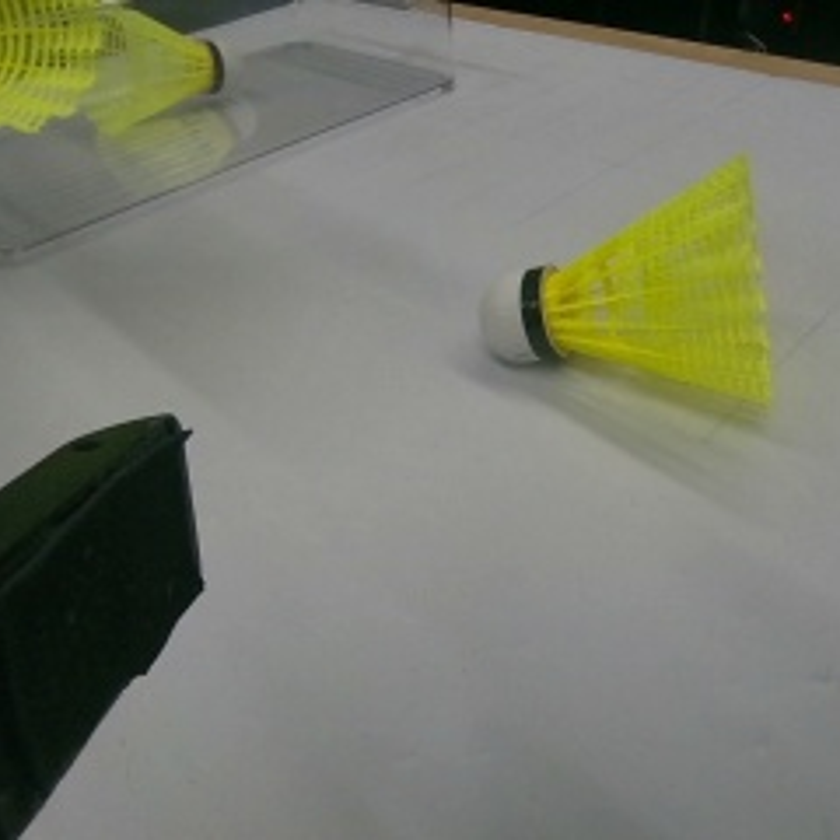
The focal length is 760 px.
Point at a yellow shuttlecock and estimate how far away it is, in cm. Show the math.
Pixel: (656, 306)
Edge pixels: (484, 308), (759, 280)
Span in pixels = √((759 − 484)² + (308 − 280)²) = 276 px
Actual span ≈ 7.3 cm
Distance = focal length × actual span / span in pixels = 760 × 7.3 / 276 = 20.1 cm
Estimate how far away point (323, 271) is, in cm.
27.3
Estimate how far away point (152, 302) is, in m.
0.261
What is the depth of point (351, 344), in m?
0.237
